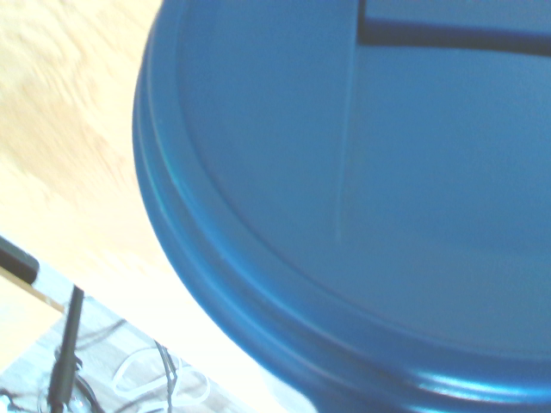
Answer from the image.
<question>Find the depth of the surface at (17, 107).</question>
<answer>around 33.5cm</answer>
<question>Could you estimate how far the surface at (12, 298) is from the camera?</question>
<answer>around 55.2cm</answer>
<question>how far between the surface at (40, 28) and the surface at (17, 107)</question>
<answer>around 5.4cm</answer>
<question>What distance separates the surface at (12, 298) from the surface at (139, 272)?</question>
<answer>around 21.9cm</answer>
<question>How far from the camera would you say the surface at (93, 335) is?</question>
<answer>around 136.6cm</answer>
